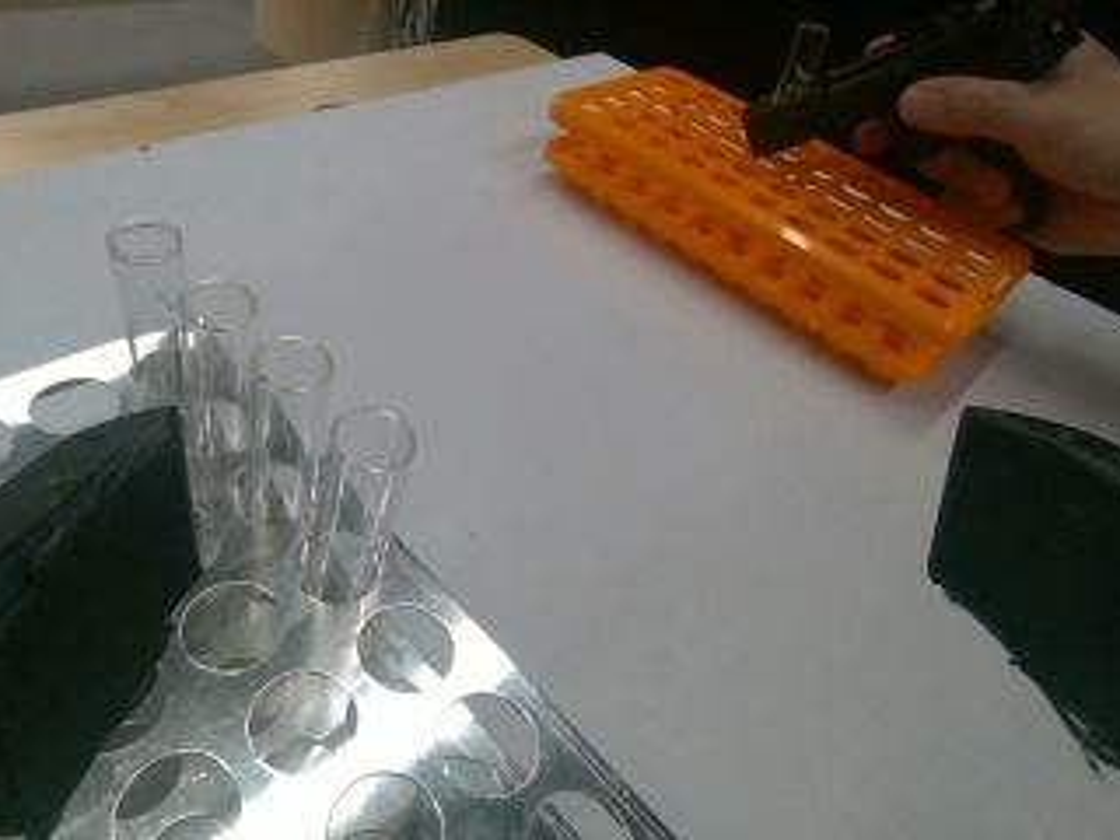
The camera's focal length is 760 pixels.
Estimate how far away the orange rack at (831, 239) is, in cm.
37.4
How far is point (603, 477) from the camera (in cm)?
28.6
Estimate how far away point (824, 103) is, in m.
0.373
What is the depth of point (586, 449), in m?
0.296
